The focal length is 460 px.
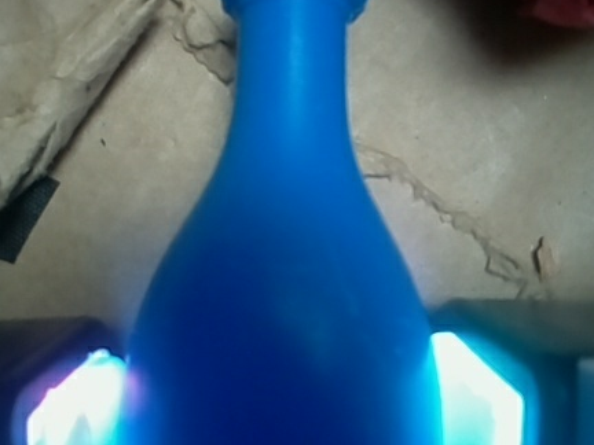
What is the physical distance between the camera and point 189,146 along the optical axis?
63mm

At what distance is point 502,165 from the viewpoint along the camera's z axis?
0.069m

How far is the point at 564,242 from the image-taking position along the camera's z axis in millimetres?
70

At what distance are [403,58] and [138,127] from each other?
0.040 m

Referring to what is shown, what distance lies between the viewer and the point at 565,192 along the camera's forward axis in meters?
0.070

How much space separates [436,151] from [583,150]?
0.024 metres

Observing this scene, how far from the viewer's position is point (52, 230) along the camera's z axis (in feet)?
0.198

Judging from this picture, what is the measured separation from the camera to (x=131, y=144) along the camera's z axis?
62mm

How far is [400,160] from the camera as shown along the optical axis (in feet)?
0.218

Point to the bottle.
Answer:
(283,265)

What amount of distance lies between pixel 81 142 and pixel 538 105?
67mm

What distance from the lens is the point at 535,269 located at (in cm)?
7.0

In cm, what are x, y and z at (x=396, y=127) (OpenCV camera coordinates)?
(1.5, -1.4, 6.6)

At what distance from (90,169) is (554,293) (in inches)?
2.77

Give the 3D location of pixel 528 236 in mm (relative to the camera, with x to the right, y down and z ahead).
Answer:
(34, 2, 69)
